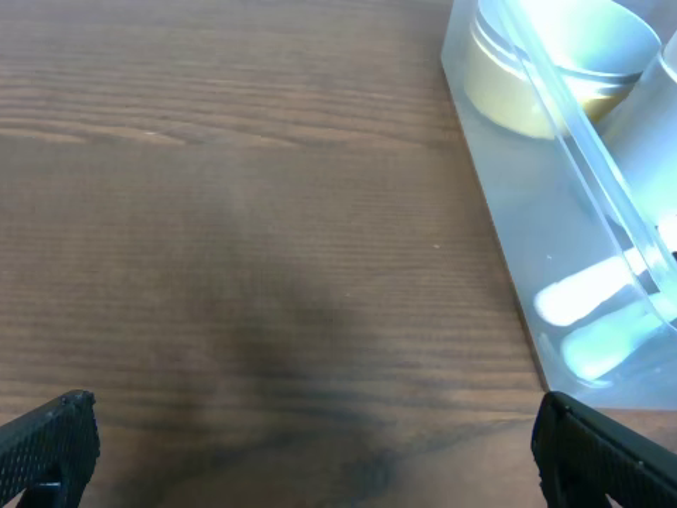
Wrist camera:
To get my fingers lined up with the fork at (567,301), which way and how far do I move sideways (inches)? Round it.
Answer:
Right 4 inches.
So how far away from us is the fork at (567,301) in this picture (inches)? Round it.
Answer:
About 8 inches.
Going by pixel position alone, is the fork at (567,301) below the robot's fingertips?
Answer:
No.
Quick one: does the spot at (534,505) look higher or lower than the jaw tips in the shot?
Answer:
Lower.
